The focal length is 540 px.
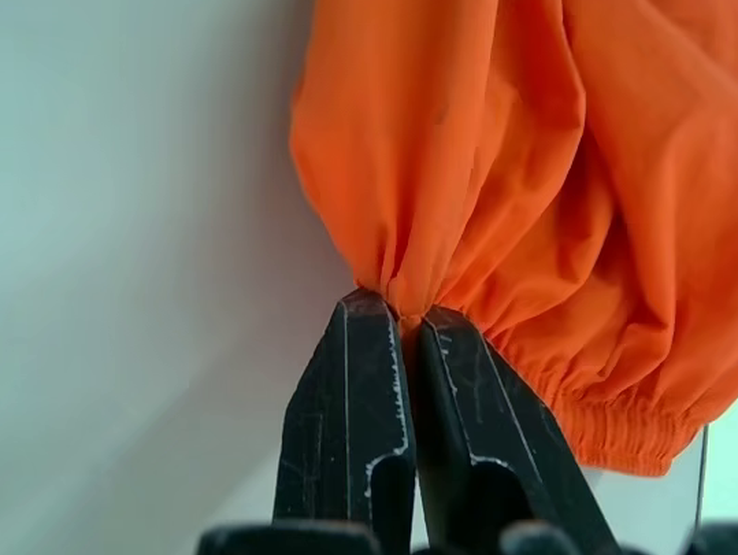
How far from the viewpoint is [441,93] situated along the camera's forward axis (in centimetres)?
9.4

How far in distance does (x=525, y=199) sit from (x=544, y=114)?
0.023 metres

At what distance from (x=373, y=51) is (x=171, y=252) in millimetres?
73

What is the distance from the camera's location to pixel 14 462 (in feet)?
0.373

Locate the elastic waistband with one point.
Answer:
[625, 429]

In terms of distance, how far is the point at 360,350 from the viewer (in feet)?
0.233

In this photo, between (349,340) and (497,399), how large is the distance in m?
0.020

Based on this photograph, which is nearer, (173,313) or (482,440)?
(482,440)

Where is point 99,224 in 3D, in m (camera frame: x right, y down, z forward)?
(-0.064, -0.013, 0.127)

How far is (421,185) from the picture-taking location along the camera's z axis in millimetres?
91

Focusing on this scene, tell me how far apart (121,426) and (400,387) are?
0.297 feet

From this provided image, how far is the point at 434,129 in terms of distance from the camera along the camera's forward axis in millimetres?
93

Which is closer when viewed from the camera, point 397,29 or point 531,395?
point 531,395

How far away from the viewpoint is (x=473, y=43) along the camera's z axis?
9.5 centimetres

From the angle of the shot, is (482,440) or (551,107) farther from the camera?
(551,107)

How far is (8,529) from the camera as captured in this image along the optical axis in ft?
0.368

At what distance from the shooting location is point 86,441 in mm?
122

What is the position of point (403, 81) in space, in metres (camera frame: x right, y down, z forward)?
(0.006, -0.034, 0.095)
